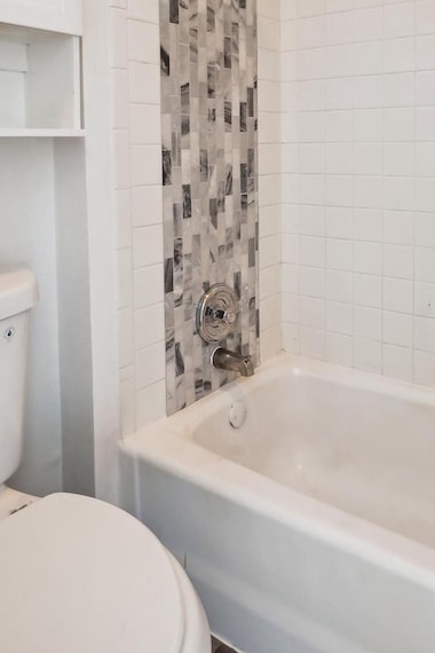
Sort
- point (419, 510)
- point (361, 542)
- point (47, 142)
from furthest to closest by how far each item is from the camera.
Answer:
point (419, 510), point (47, 142), point (361, 542)

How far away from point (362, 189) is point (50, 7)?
1.07 meters

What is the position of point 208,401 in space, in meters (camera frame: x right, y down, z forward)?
(-0.02, 0.22, 1.93)

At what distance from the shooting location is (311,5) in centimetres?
197

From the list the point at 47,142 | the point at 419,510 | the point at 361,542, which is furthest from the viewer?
the point at 419,510

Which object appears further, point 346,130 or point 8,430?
point 346,130

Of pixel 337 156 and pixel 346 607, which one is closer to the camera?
pixel 346 607

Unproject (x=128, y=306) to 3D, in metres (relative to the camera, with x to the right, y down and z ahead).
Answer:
(-0.23, -0.06, 1.68)

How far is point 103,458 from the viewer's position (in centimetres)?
170

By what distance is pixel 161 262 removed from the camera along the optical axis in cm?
175

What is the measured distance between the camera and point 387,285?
1.97m

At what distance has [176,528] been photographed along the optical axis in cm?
164

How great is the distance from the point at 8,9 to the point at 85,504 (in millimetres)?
989

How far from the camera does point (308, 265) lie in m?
2.17

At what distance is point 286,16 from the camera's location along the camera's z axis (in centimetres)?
205

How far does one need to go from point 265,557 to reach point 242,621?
24cm

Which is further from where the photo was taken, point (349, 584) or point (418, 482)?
point (418, 482)

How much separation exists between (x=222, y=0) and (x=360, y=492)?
5.19ft

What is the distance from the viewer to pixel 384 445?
1.99 meters

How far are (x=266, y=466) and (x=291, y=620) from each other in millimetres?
643

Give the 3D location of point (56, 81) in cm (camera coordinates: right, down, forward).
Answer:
(-38, -58, 149)

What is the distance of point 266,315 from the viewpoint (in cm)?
220

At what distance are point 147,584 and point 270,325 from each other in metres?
1.25
